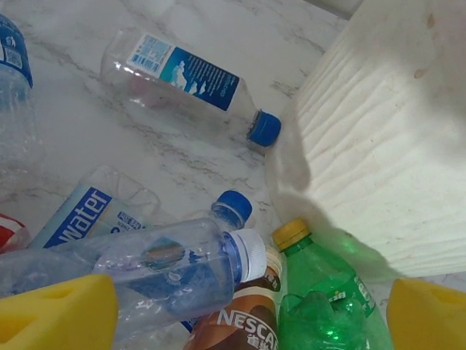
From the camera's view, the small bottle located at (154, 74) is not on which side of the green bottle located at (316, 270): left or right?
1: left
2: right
2
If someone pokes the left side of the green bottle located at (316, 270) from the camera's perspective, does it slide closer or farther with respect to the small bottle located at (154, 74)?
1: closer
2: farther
2
